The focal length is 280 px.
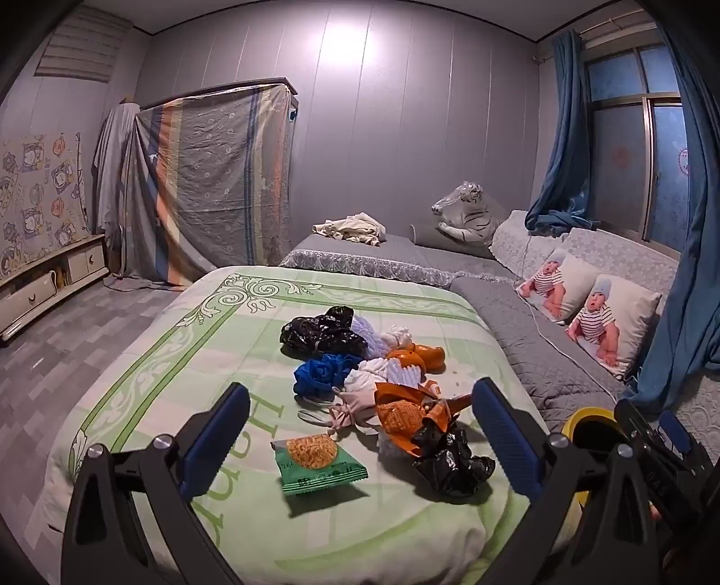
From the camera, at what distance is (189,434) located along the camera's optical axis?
69 mm

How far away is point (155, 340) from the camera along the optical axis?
1.326ft

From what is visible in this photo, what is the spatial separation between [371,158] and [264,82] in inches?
44.04

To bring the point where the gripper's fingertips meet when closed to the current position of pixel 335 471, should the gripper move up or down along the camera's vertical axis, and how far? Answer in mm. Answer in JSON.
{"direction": "down", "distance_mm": 115}

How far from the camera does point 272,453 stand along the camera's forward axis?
0.261 meters

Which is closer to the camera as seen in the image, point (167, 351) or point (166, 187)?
point (167, 351)

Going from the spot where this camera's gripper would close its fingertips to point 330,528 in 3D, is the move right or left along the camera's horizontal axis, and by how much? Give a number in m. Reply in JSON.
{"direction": "left", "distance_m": 0.026}

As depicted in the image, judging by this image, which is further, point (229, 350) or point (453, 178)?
point (453, 178)

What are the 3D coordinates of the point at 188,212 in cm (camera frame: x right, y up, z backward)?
(-136.4, 74.6, -180.0)

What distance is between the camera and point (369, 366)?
1.283 ft

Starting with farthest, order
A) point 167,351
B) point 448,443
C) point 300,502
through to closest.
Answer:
point 167,351
point 448,443
point 300,502

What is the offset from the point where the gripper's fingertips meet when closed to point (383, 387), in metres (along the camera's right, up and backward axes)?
(0.024, -0.050, -0.151)

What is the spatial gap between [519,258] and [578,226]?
531mm

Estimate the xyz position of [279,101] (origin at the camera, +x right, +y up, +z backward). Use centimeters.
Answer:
(-58.4, 146.8, -152.3)

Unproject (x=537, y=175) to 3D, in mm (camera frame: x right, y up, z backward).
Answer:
(1707, 1255, -2044)

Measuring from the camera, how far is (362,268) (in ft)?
5.006

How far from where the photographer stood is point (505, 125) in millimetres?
1930

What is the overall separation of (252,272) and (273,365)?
39.9cm

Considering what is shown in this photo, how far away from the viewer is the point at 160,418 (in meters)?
0.260

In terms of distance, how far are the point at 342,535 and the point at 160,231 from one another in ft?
8.217

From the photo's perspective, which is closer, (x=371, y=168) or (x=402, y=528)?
(x=402, y=528)

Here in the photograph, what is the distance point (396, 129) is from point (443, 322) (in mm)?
2114

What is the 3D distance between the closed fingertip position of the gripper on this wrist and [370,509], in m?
0.174

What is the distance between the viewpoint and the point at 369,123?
200.7 cm

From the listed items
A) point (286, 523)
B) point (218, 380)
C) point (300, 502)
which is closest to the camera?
point (286, 523)

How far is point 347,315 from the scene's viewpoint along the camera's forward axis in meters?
0.455

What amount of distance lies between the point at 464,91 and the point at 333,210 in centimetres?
170.3
